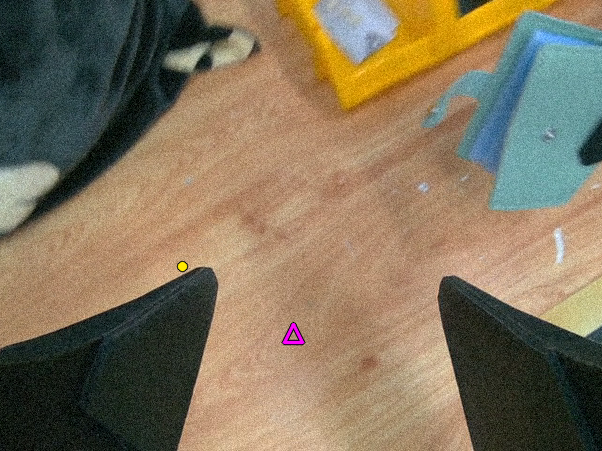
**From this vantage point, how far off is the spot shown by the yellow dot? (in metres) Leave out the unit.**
0.393

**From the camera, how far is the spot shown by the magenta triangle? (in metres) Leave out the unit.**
0.369

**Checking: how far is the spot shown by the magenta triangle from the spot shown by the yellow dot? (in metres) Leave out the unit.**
0.123

